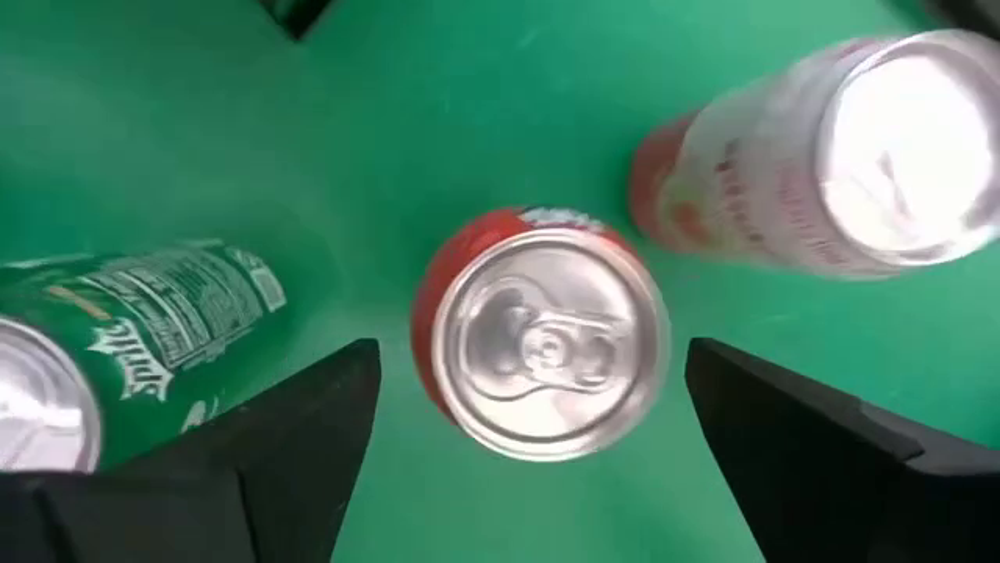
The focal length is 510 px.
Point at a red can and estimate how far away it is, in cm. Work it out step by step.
Pixel: (539, 333)
Edges: (411, 333), (666, 333)
Span in the image = 666 - 411 = 255 px
Actual span ≈ 6.0 cm
Distance from the camera = focal length · actual span / span in the image = 510 · 6.0 / 255 = 12.0 cm
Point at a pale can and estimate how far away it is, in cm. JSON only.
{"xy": [828, 164], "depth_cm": 11.9}
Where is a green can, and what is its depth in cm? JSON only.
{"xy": [132, 329], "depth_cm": 11.8}
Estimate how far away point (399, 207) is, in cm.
22.8
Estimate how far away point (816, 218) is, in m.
0.124
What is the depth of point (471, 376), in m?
0.115
